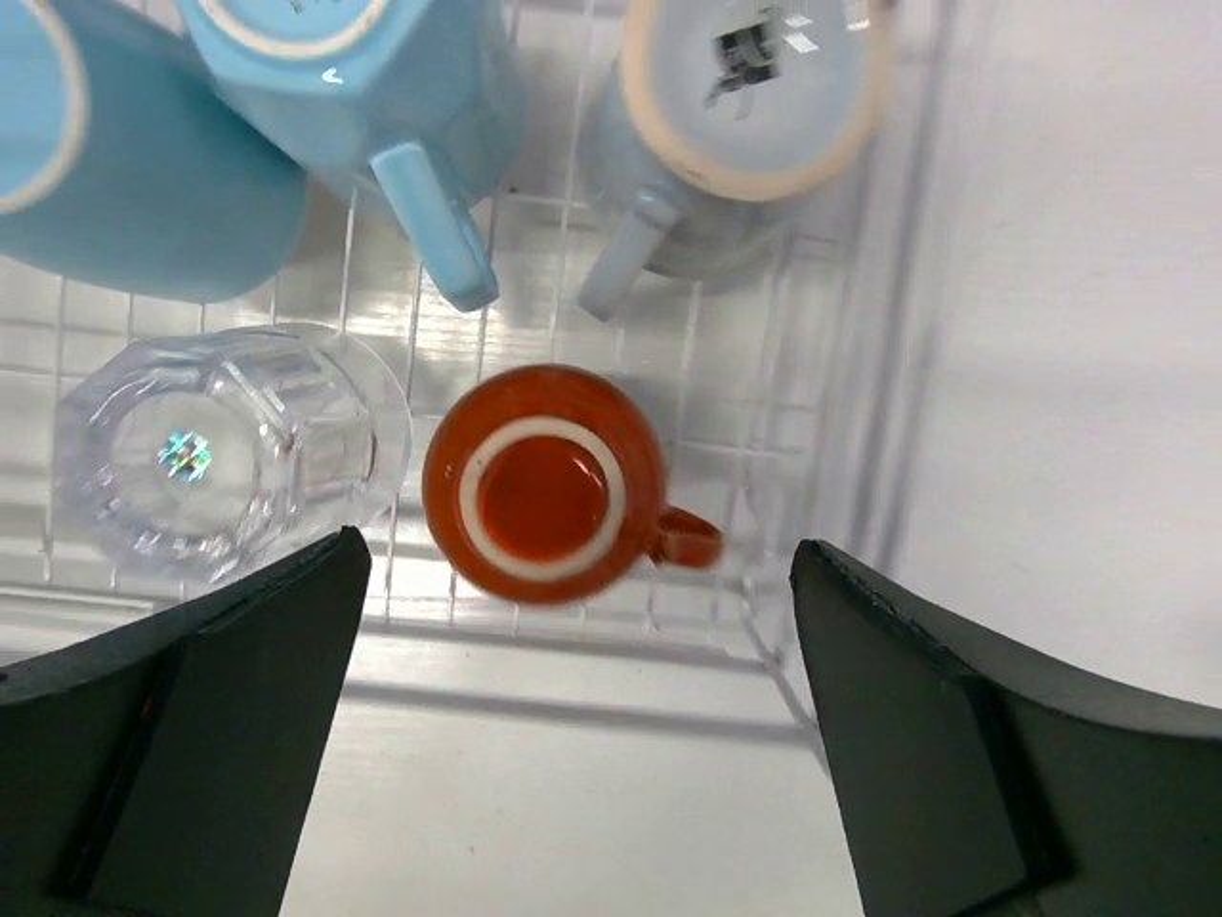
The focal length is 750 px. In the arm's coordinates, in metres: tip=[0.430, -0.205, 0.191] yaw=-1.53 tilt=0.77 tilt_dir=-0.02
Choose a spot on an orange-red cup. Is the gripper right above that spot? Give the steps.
Orange-red cup: at (545, 467)
Going straight down, the gripper lands at: (574, 489)
Offset right in the picture ≈ -0.009 m
Offset up in the picture ≈ 0.006 m
Picture right, in the arm's axes = (cos(yaw), sin(yaw)) = (cos(-1.53), sin(-1.53)) = (0.041, -0.999)
Picture up, in the arm's axes = (-sin(yaw), cos(yaw)) = (0.999, 0.041)
Move = offset right × picture right + offset up × picture up = -0.009 × (0.041, -0.999) + 0.006 × (0.999, 0.041) = (0.006, 0.009) m
Target = tip + move = (0.430, -0.205) + (0.006, 0.009) = (0.436, -0.196) m
Length of the move = √(0.006² + 0.009²) = 0.011 m
Lined up (within 0.02 m)? 0.011 < 0.02, so yes
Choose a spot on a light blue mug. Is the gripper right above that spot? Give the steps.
Light blue mug: at (138, 186)
Going straight down, the gripper lands at: (574, 489)
Offset right in the picture ≈ -0.112 m
Offset up in the picture ≈ 0.082 m
Picture right, in the arm's axes = (cos(yaw), sin(yaw)) = (cos(-1.53), sin(-1.53)) = (0.041, -0.999)
Picture up, in the arm's axes = (-sin(yaw), cos(yaw)) = (0.999, 0.041)
Move = offset right × picture right + offset up × picture up = -0.112 × (0.041, -0.999) + 0.082 × (0.999, 0.041) = (0.077, 0.115) m
Target = tip + move = (0.430, -0.205) + (0.077, 0.115) = (0.507, -0.090) m
Length of the move = √(0.077² + 0.115²) = 0.138 m
Lined up (within 0.02 m)? 0.138 ≥ 0.02, so no
